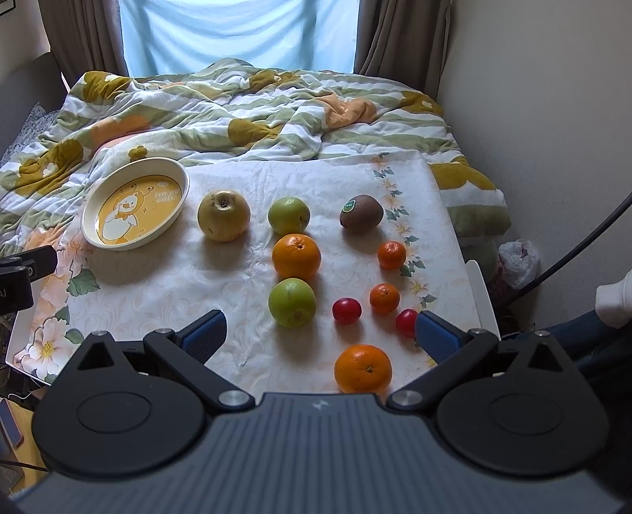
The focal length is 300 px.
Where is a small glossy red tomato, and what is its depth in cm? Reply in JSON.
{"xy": [347, 309], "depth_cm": 31.3}
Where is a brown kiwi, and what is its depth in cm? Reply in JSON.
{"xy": [363, 213], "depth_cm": 38.4}
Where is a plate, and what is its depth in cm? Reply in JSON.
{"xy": [139, 200], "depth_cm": 41.4}
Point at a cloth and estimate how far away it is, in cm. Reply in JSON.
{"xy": [165, 282], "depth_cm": 33.7}
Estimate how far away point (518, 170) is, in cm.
76.4
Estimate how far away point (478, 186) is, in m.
0.619
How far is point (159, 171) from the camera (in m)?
0.444
